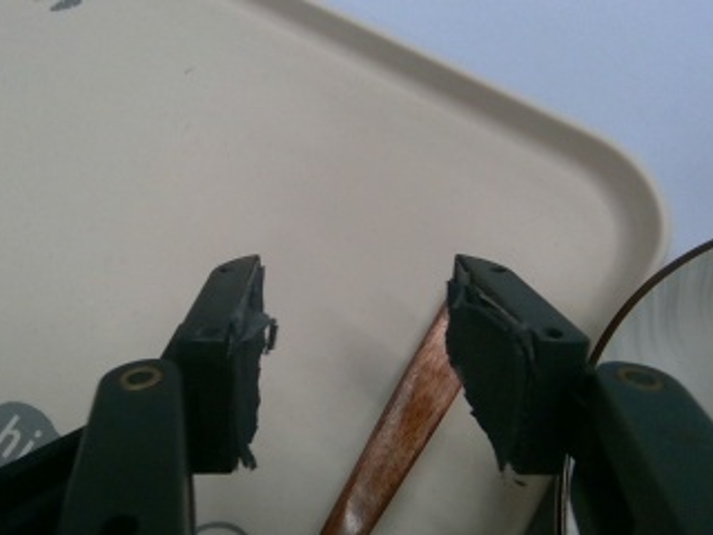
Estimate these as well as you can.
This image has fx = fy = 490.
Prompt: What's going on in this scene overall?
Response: A pair of dark, worn-looking gripper fingers is open over a cream tray with a raised rim. A glossy brown wooden piece lies on the tray, partly hidden by the right finger, and a pale round item with a dark rim is at the right edge. Beyond the tray is a plain, light bluish surface.

Prompt: Please determine how far apart the point located at x=402, y=431 and pixel x=553, y=264 are.
Response: Around 7.2 cm

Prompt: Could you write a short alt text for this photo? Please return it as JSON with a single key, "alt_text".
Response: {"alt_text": "Two dark gripper fingers above a cream tray, with a glossy brown wooden object partly hidden behind the right finger."}

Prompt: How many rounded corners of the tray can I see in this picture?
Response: One rounded corner of the tray is visible.

Prompt: Can you tell how far pixel x=413, y=322 is from the camera?
Response: Around 14.8 cm

Prompt: When you look at this picture and think about how far things are from the camera, which would you say is nearer, the point located at x=402, y=431 or pixel x=342, y=253?
Response: The point located at x=402, y=431

